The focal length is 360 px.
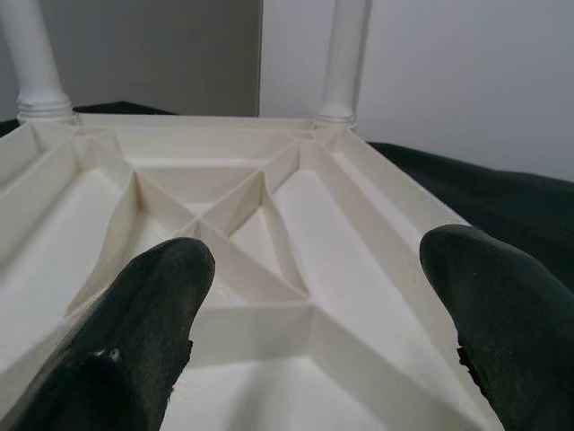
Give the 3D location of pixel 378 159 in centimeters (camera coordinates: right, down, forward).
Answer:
(9.2, -5.2, 35.9)

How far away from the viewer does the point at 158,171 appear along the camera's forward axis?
11.48 inches

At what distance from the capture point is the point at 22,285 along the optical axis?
0.203m

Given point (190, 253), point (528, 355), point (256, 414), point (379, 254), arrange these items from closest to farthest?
point (528, 355) < point (190, 253) < point (256, 414) < point (379, 254)

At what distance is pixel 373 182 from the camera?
0.359 meters

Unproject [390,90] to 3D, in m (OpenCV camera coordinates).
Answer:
(0.126, -0.146, 0.435)

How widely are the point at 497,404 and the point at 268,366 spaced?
13.0cm

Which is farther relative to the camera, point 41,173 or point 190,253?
point 41,173

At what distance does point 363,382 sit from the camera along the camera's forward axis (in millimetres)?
165

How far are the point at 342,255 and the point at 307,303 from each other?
94 millimetres

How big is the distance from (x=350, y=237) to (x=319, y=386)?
134 millimetres

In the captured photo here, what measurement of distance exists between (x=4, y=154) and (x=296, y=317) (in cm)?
31.7

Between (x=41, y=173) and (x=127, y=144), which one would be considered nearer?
(x=41, y=173)

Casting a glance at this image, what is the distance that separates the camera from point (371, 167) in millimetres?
369

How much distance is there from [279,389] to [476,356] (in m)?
0.117

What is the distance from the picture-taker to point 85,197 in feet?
1.034

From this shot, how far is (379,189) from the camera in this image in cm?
34.5

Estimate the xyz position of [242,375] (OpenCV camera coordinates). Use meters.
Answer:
(-0.021, 0.081, 0.177)

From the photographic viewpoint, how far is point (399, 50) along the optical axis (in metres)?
0.424

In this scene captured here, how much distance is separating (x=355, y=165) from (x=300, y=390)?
27.6 centimetres

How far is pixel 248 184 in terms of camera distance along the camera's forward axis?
0.952ft

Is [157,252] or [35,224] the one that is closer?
[157,252]

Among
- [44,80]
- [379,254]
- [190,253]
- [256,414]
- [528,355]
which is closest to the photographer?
[528,355]
